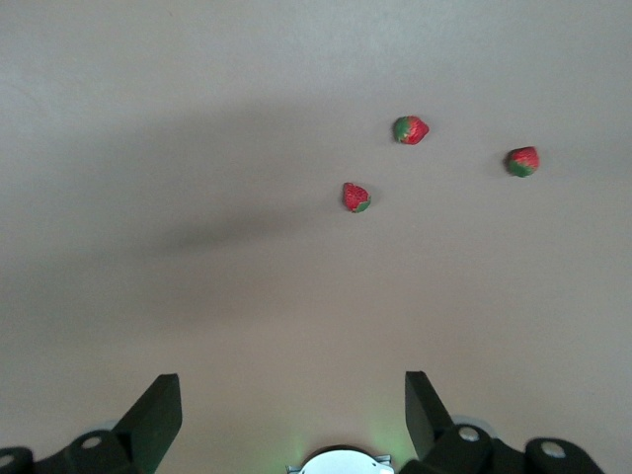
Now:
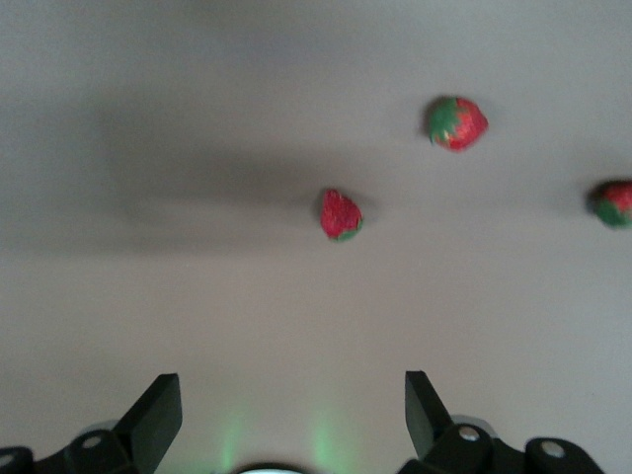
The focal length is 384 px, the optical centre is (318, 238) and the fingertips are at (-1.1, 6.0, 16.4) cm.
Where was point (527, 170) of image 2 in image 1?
[461, 151]
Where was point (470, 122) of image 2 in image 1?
[416, 126]
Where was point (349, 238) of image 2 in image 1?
[363, 210]
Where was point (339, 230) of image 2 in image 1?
[356, 204]
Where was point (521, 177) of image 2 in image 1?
[459, 156]
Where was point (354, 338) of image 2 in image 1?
[382, 298]
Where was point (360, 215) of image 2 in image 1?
[368, 194]
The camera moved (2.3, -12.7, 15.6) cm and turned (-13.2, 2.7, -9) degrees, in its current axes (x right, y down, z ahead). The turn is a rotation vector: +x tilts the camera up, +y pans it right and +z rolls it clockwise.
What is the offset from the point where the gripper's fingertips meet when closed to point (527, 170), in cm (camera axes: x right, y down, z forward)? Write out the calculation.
Same point in image 1: (461, 151)
Lens distortion: small
Corrected for the turn = (461, 151) rotated by (13.2, -2.7, 9) degrees = (470, 78)
Disparity in y = 78 − 170 = -92 px
Pixels from centre = 78 − 238 = -160 px
Depth = (focal length × move down − pixels from centre × move ahead) ÷ disparity = (384 × (-12.7) − (-160) × 15.6) ÷ (-92) = (-4876.8 − (-2496)) ÷ (-92) = -2380.8 ÷ (-92) = 25.9 cm
Right of the camera ≈ 14.3 cm
Down from the camera ≈ -4.7 cm
Offset = (right, down, depth) − fingertips = (14.3, -4.7, 25.9) − (-1.1, 6.0, 16.4) = (15.4, -10.7, 9.5) cm
Between the fingers? no
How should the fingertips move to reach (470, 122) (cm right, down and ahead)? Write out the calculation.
Same point in image 1: (416, 126)
Lens distortion: small
Corrected for the turn = (416, 126) rotated by (13.2, -2.7, 9) degrees = (430, 41)
Disparity in y = 41 − 122 = -81 px
Pixels from centre = 41 − 238 = -197 px
Depth = (focal length × move down − pixels from centre × move ahead) ÷ disparity = (384 × (-12.7) − (-197) × 15.6) ÷ (-81) = (-4876.8 − (-3073.2)) ÷ (-81) = -1803.6 ÷ (-81) = 22.3 cm
Right of the camera = (x − centre x) × depth ÷ focal length = (470 − 318) × 22.3 ÷ 384 = 8.8 cm
Down from the camera = (y − centre y) × depth ÷ focal length = (122 − 238) × 22.3 ÷ 384 = -6.7 cm
Offset = (right, down, depth) − fingertips = (8.8, -6.7, 22.3) − (-1.1, 6.0, 16.4) = (9.9, -12.7, 5.9) cm
Between the fingers? no
